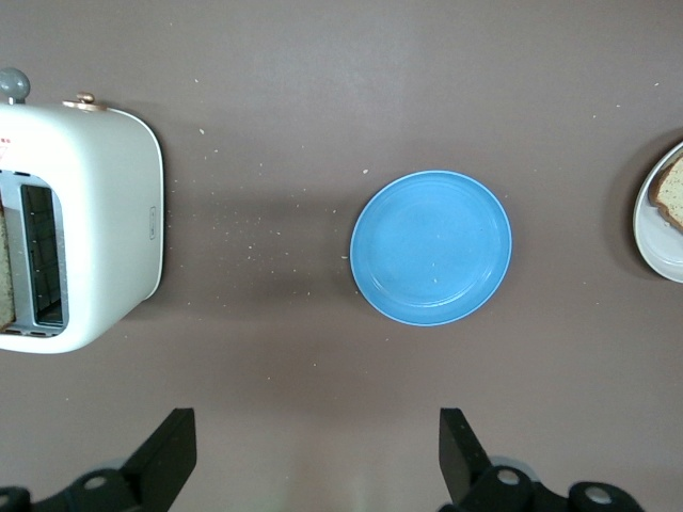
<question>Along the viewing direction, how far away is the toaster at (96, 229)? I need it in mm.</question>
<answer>360 mm</answer>
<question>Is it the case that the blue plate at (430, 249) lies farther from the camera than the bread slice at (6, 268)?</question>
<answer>yes</answer>
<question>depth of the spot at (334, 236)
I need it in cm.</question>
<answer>52.4 cm</answer>
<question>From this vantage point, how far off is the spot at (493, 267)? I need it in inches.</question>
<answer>20.7 in</answer>
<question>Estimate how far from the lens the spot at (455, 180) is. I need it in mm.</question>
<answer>491 mm</answer>
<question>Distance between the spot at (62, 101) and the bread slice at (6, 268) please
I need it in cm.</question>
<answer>21.9 cm</answer>
